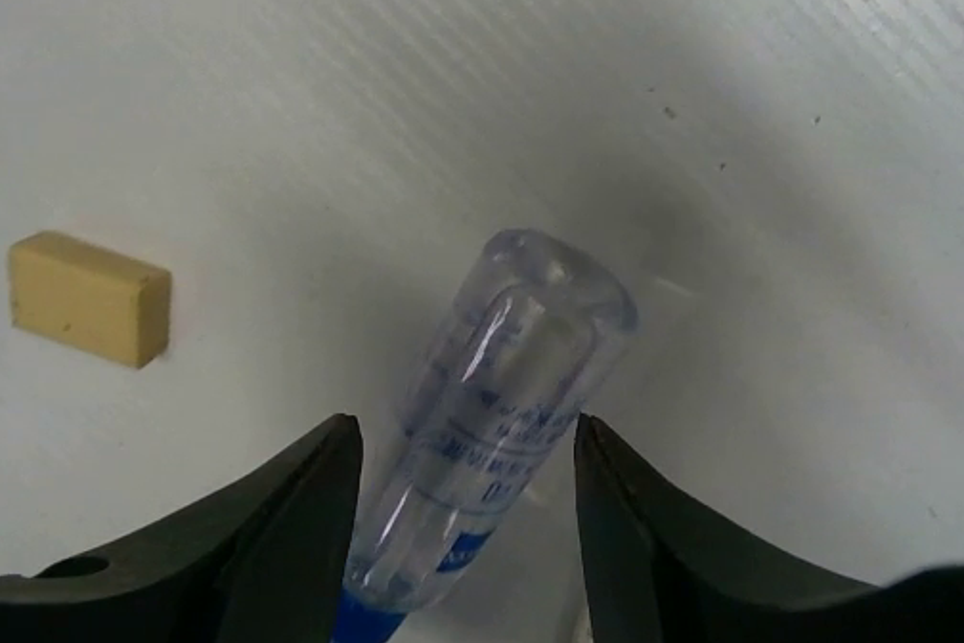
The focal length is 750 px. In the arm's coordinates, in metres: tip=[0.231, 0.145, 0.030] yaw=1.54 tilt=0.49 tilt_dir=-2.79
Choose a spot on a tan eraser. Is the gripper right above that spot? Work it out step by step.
Tan eraser: pixel (96, 299)
Spot straight below the gripper: (466, 431)
Offset right in the picture ≈ -0.088 m
Offset up in the picture ≈ 0.017 m
Picture right, in the arm's axes = (cos(yaw), sin(yaw)) = (cos(1.54), sin(1.54)) = (0.031, 1.000)
Picture up, in the arm's axes = (-sin(yaw), cos(yaw)) = (-1.000, 0.031)
Move = offset right × picture right + offset up × picture up = -0.088 × (0.031, 1.000) + 0.017 × (-1.000, 0.031) = (-0.020, -0.087) m
Goal = tip + move = (0.231, 0.145) + (-0.020, -0.087) = (0.211, 0.058) m
Length of the move = √((-0.020)² + (-0.087)²) = 0.089 m
Lined up (within 0.02 m)? 0.089 ≥ 0.02, so no
